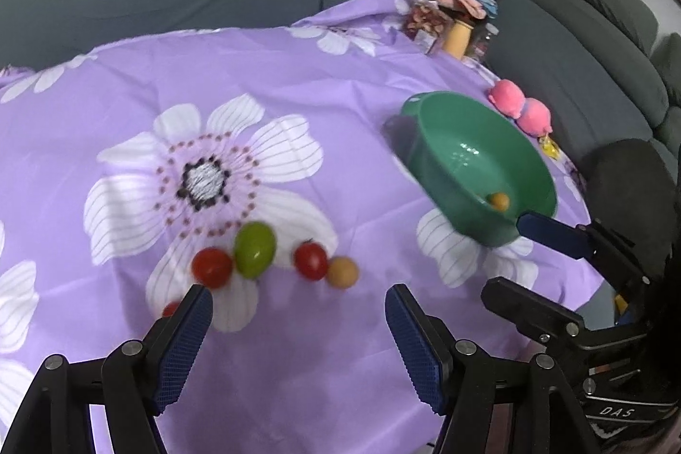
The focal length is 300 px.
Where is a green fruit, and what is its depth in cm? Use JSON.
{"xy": [255, 248], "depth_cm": 21.3}
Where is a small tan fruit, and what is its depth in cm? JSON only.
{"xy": [343, 273], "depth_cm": 22.4}
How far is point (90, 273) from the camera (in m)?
0.179
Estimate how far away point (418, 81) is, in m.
0.435
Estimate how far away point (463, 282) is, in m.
0.228
